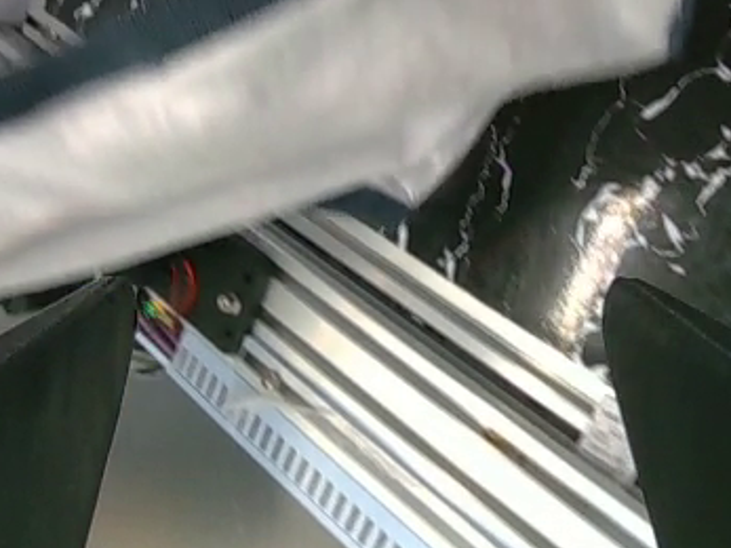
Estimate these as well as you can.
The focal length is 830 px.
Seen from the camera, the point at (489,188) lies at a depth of 414 mm.
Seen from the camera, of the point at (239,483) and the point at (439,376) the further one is the point at (239,483).
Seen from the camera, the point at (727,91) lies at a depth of 340 mm.
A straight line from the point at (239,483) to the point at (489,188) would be 262 mm long.
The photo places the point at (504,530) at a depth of 427 mm.
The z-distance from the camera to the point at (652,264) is 368 mm.
